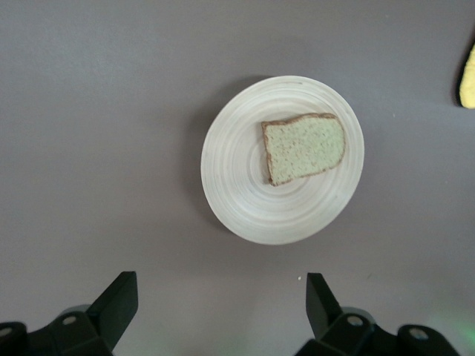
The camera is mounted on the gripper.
<question>For alignment with the plate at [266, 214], what lateral step should the arm take?</question>
<answer>5.9 centimeters right</answer>
<question>How much more must the gripper move forward for its fingers to be level with the plate?</question>
<answer>38.1 centimeters</answer>
<question>how far from the bread at [306, 144] are the gripper tips right now</question>
<answer>38.8 centimeters</answer>
